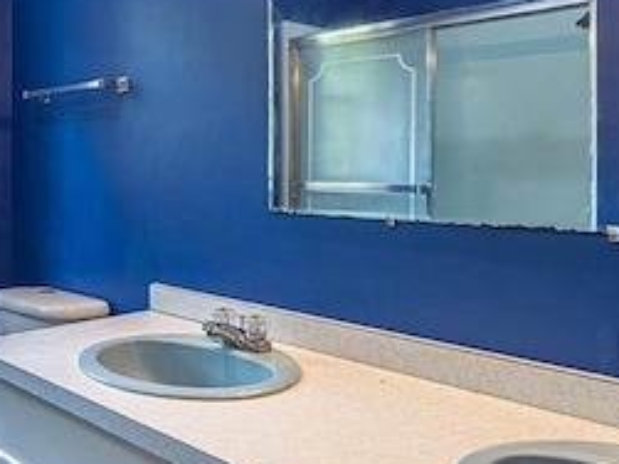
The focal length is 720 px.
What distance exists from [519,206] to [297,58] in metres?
0.61

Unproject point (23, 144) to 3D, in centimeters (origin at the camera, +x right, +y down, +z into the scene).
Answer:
(-105, -32, 249)

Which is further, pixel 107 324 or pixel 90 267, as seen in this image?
pixel 90 267

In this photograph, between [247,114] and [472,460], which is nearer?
[472,460]

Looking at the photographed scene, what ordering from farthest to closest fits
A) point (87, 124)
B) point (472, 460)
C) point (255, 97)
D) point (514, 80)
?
point (87, 124) > point (255, 97) > point (514, 80) > point (472, 460)

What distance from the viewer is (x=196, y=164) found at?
6.20 ft

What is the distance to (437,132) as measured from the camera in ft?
4.81

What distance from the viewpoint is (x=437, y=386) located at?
142 cm

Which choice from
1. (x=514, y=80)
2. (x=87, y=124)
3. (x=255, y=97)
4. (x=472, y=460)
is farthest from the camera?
(x=87, y=124)

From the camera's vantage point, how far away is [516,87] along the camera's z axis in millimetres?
1350

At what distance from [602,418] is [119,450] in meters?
0.78

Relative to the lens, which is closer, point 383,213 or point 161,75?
point 383,213

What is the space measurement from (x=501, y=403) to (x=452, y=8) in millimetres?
731

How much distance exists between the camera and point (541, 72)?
4.32 ft

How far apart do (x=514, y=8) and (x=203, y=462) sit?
94 centimetres

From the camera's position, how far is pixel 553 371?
1.31 m

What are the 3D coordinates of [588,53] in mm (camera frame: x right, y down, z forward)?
(441, -296, 1262)

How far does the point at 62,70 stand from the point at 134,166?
1.72ft

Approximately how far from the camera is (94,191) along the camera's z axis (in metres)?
2.20

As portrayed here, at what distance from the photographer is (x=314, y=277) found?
5.43 ft

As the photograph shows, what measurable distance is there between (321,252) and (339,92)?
0.36m

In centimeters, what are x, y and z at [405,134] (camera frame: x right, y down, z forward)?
(18, -20, 151)

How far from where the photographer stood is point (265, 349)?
1.59 meters
